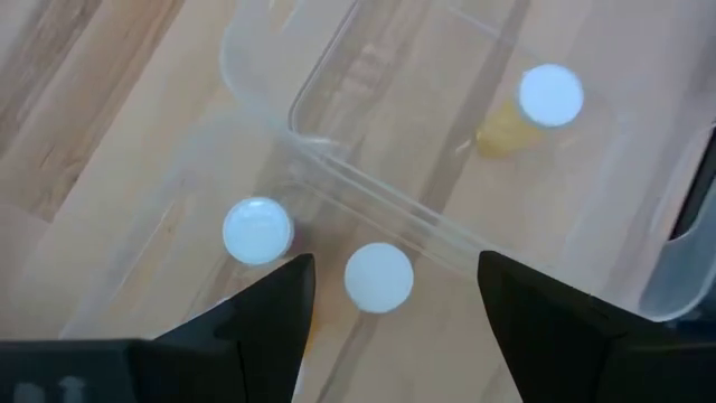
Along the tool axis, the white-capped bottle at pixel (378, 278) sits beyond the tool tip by 24 mm.
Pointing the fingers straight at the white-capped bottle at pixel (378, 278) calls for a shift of 3 mm left and 18 mm down.
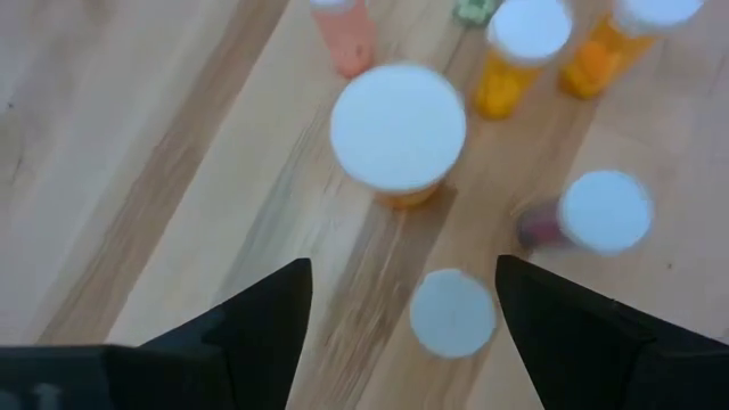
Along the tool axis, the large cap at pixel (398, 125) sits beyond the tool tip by 29 mm.
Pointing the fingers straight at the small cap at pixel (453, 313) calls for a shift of 17 mm right and 16 mm down.
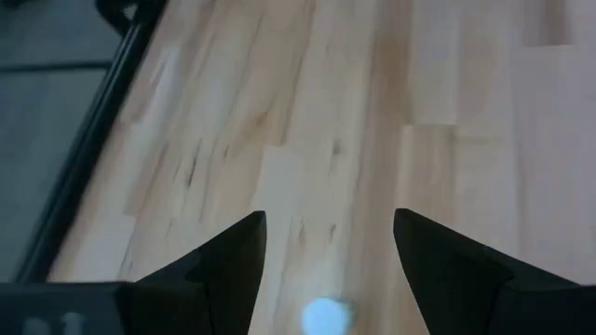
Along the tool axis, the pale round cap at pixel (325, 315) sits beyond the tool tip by 42 mm.
